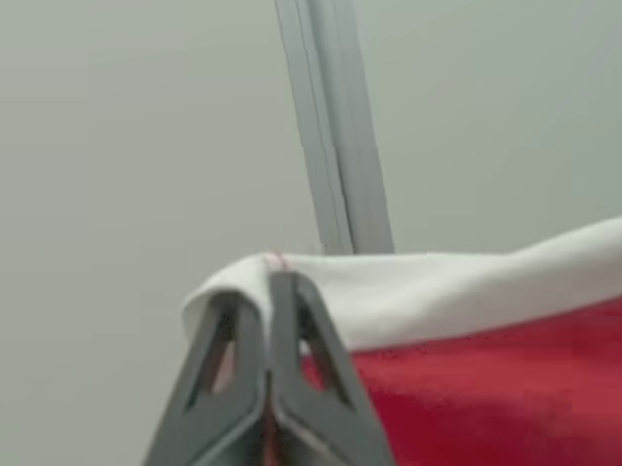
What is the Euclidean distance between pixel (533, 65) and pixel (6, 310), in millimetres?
About 519 mm.
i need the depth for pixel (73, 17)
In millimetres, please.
About 555 mm.
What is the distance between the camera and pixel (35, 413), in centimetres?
About 54.8 cm.
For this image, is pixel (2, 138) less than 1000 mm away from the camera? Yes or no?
Yes.
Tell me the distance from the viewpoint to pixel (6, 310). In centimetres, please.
About 54.0 cm.
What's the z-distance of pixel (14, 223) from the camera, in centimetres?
About 54.2 cm.
